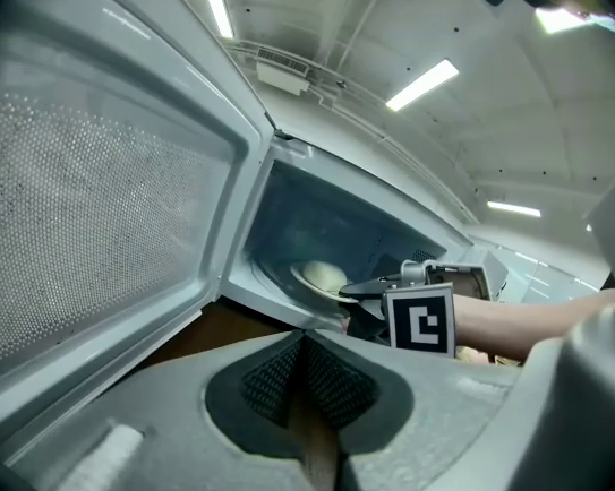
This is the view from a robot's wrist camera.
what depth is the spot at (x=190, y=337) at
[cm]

16.7 centimetres.

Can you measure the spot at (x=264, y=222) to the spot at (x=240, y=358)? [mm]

372 millimetres.

